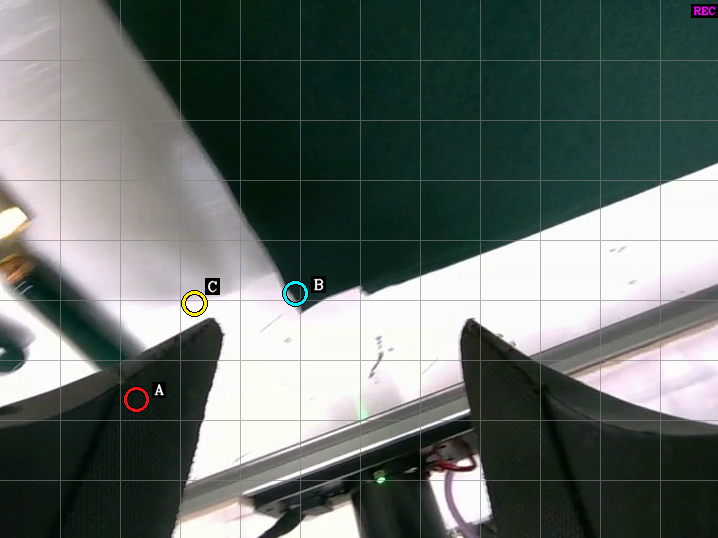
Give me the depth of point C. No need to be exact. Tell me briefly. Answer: Close to 162 millimetres.
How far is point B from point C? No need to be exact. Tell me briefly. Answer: Looks like 36 millimetres.
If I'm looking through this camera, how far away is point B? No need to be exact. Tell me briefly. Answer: Maybe 169 millimetres.
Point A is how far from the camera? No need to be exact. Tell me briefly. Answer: Around 94 millimetres.
